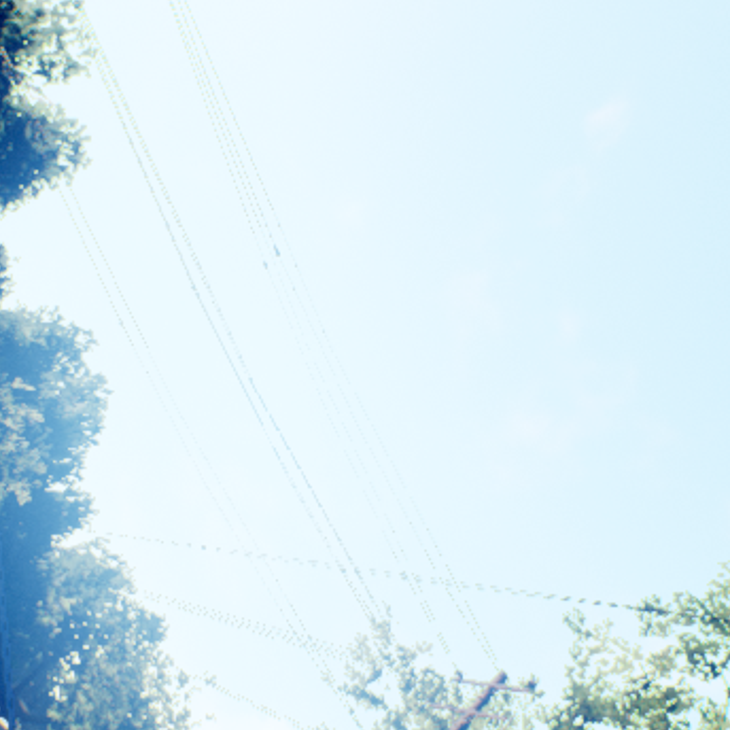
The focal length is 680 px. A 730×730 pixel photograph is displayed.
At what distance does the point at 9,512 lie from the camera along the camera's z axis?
216ft

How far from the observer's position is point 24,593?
6088 cm

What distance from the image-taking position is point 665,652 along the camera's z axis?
1856 centimetres

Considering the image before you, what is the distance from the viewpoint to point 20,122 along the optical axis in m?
58.6

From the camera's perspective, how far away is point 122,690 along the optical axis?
59.8 meters

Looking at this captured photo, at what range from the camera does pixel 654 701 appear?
19.1m
